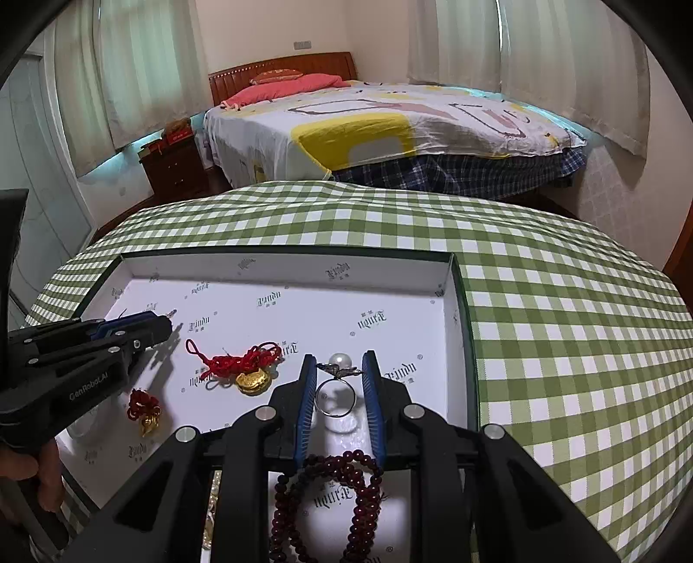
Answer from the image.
From the camera's point of view, is pixel (468, 369) or pixel (222, 136) farther away?
pixel (222, 136)

i need the depth for pixel (343, 431)
[mm] No need to be exact. Number only.
123

how about pixel (543, 409), is it farther than 50 millimetres from the camera
Return a boolean.
True

Next: pixel (136, 159) or pixel (180, 218), which is closer to the camera?
pixel (180, 218)

distance from camera to pixel (199, 92) (mm)? No need to be exact. Number only.
1417

need distance pixel (180, 218) to pixel (222, 136)
[mm] No need to be exact. Number only.
901

